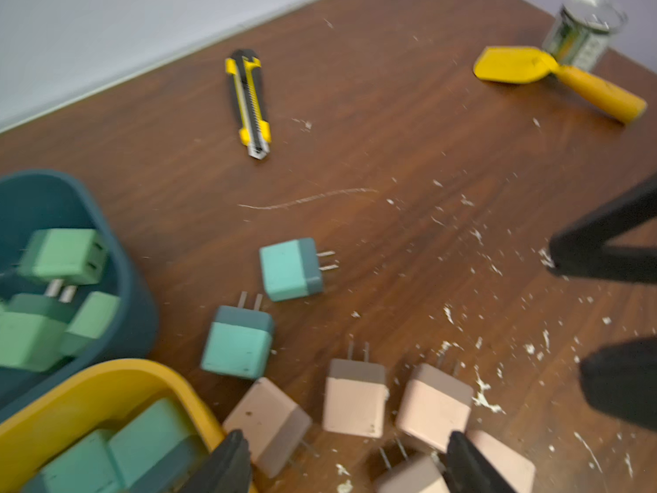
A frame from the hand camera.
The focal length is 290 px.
[INFO] pixel column 238, row 371 distance from viewpoint: 20.3 centimeters
[INFO] pixel column 464, row 412 distance from viewpoint: 19.0 centimeters
[INFO] pixel column 143, row 1 distance from viewpoint: 38.8 centimeters
[INFO] pixel column 131, row 401 distance from viewpoint: 20.1 centimeters
[INFO] pixel column 210, row 285 distance from viewpoint: 26.0 centimeters
[INFO] pixel column 384, row 199 distance from viewpoint: 30.7 centimeters
[INFO] depth at pixel column 445, row 313: 24.9 centimeters
[INFO] distance from pixel column 131, row 401 to pixel column 445, row 313: 24.5 centimeters
